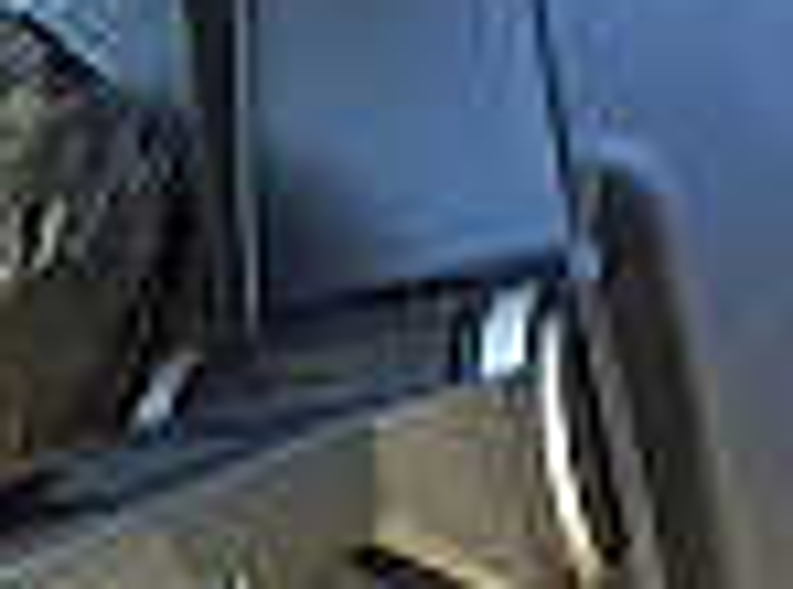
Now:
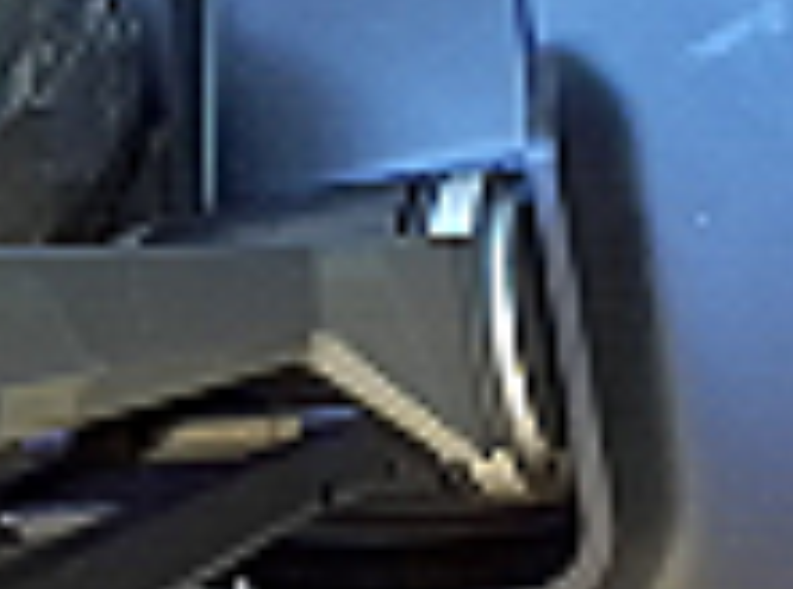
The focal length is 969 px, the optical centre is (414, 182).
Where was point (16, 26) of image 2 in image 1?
[46, 176]
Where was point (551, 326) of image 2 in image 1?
[604, 450]
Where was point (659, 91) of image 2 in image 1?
[696, 195]
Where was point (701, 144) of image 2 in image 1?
[743, 249]
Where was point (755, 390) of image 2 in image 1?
out of view
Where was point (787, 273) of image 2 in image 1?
out of view
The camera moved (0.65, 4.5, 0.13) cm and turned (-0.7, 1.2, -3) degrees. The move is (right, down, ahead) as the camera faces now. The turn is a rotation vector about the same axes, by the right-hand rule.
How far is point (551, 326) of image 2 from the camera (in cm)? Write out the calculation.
Match in image 1: (604, 450)
Lens distortion: small
With the camera's turn undone = (604, 450) rotated by (0.7, -1.2, 3) degrees = (569, 445)
Shift in y = 445 − 326 = 119 px
Pixels from centre = 445 − 182 = 263 px
Depth = (focal length × move down − pixels from centre × move ahead) ÷ shift = (969 × 4.5 − 263 × 0.13) ÷ 119 = (4360.5 − 34.19) ÷ 119 = 4326.31 ÷ 119 = 36.4 cm
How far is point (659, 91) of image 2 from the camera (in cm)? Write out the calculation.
Match in image 1: (696, 195)
Lens distortion: small
With the camera's turn undone = (696, 195) rotated by (0.7, -1.2, 3) degrees = (673, 197)
Shift in y = 197 − 91 = 106 px
Pixels from centre = 197 − 182 = 15 px
Depth = (focal length × move down − pixels from centre × move ahead) ÷ shift = (969 × 4.5 − 15 × 0.13) ÷ 106 = (4360.5 − 1.95) ÷ 106 = 4358.55 ÷ 106 = 41.1 cm
